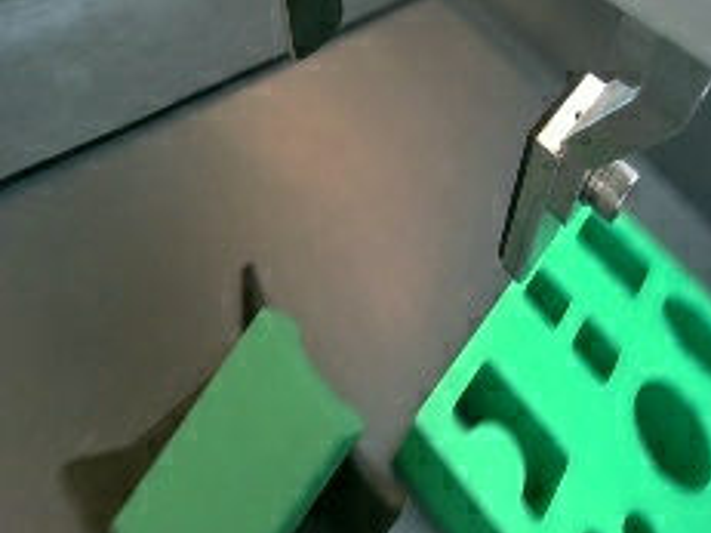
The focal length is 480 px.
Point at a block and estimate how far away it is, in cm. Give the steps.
Location: (263, 439)
Endpoints: (177, 435), (298, 519)
Apparent span = sqrt((298 - 177)^2 + (519 - 435)^2) = 147 px
Physical span ≈ 6.2 cm
Depth = focal length * physical span / apparent span = 480 * 6.2 / 147 = 20.2 cm
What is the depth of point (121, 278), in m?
0.309
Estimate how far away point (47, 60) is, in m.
0.328
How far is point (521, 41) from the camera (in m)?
0.564
